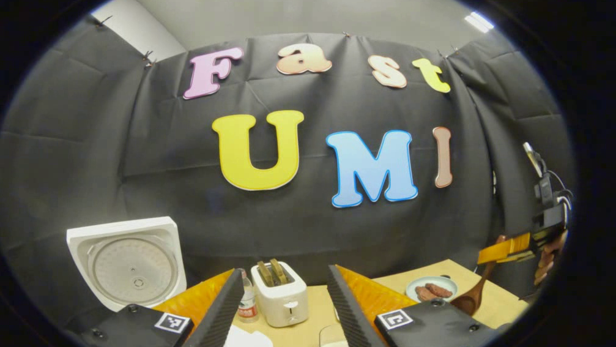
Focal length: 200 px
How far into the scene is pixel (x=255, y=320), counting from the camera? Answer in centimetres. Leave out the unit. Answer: 45.1
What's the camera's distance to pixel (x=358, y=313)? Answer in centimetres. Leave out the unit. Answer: 7.3
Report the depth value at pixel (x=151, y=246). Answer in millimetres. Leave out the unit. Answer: 276
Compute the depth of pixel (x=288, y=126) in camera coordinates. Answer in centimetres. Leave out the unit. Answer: 73.4
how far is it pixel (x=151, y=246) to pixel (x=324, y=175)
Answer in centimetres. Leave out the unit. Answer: 62.4
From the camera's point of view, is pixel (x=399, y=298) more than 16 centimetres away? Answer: no
